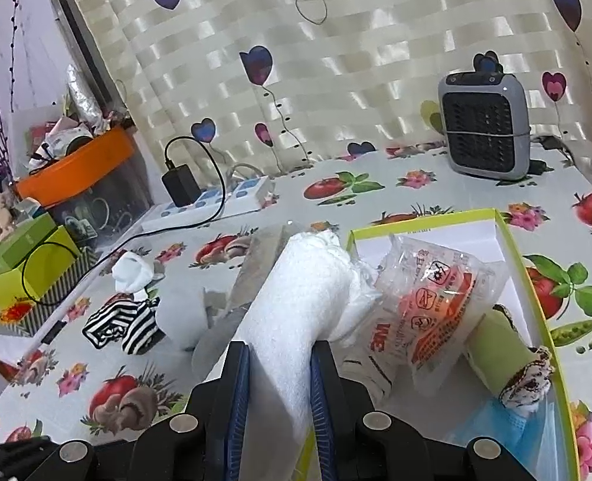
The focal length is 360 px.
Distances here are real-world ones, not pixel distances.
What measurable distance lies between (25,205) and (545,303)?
3.042ft

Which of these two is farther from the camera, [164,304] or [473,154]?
[473,154]

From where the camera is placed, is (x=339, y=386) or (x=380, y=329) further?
(x=380, y=329)

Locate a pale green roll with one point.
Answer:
(501, 344)

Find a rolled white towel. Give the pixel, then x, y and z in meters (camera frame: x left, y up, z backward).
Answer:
(307, 303), at (-0.004, -0.021, -0.121)

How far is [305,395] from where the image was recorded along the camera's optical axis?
0.111 metres

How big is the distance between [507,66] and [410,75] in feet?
0.518

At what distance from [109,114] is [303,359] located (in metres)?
0.744

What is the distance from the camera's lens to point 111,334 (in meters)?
0.381

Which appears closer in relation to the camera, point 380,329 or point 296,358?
point 296,358

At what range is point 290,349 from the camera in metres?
0.115

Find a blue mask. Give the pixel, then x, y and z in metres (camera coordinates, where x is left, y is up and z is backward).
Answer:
(531, 432), at (-0.124, -0.096, -0.139)

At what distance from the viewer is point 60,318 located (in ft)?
1.641

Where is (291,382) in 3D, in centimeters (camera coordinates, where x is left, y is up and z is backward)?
(0.1, -4.6, -11.1)

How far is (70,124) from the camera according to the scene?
62.6 centimetres

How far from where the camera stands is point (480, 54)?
17.28 inches

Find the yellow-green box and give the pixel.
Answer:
(510, 298)

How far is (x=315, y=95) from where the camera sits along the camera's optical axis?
549mm

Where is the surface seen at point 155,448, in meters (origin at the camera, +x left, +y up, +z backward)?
(0.029, -0.044, -0.064)

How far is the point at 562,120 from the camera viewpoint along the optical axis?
447 millimetres

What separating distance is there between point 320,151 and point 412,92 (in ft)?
0.638
